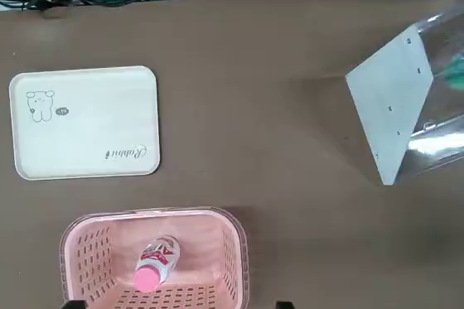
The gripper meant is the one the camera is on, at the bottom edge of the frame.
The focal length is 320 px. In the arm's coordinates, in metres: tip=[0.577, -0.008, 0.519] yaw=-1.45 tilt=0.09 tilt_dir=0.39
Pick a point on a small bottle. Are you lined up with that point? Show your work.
Small bottle: pixel (159, 258)
Spot straight below the gripper: (206, 215)
Error right in the picture ≈ -0.072 m
Error up in the picture ≈ -0.058 m
Picture right, in the arm's axes = (cos(yaw), sin(yaw)) = (cos(-1.45), sin(-1.45)) = (0.121, -0.993)
Picture up, in the arm's axes = (-sin(yaw), cos(yaw)) = (0.993, 0.121)
Move = error right × picture right + error up × picture up = -0.072 × (0.121, -0.993) + (-0.058) × (0.993, 0.121) = (-0.066, 0.064) m
Goal = tip + move = (0.577, -0.008) + (-0.066, 0.064) = (0.511, 0.056) m
Distance to move = √((-0.066)² + 0.064²) = 0.092 m
Lined up (within 0.02 m)? 0.092 ≥ 0.02, so no
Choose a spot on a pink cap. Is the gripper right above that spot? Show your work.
Pink cap: pixel (147, 275)
Spot straight below the gripper: (206, 215)
Error right in the picture ≈ -0.082 m
Error up in the picture ≈ -0.073 m
Picture right, in the arm's axes = (cos(yaw), sin(yaw)) = (cos(-1.45), sin(-1.45)) = (0.121, -0.993)
Picture up, in the arm's axes = (-sin(yaw), cos(yaw)) = (0.993, 0.121)
Move = error right × picture right + error up × picture up = -0.082 × (0.121, -0.993) + (-0.073) × (0.993, 0.121) = (-0.082, 0.073) m
Goal = tip + move = (0.577, -0.008) + (-0.082, 0.073) = (0.495, 0.065) m
Distance to move = √((-0.082)² + 0.073²) = 0.110 m
Lined up (within 0.02 m)? 0.110 ≥ 0.02, so no
